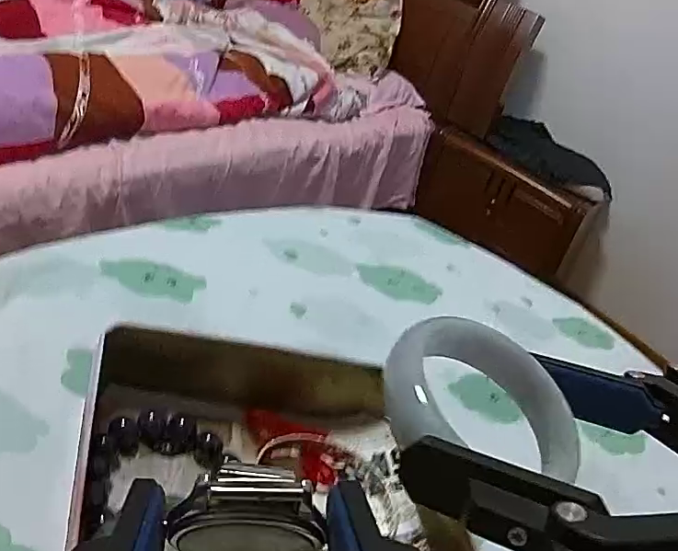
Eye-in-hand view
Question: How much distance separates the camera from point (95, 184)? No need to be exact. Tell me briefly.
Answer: Somewhere near 80 centimeters.

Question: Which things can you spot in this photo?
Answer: Bed, nightstand, table, open box, beads, watch, bangle, grippers

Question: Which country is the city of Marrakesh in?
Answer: Morocco

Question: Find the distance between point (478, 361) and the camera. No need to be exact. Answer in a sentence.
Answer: The depth is 19 centimeters.

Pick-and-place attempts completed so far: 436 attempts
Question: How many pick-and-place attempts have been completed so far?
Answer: 436 attempts have been completed so far.

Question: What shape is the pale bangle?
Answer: It is a round ring.

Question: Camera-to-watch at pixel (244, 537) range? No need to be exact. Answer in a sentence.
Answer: It's about 11 centimeters away.

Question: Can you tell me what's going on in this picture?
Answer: In a bedroom, grippers are near a watch and a pale bangle over a table with an open box of jewelry.

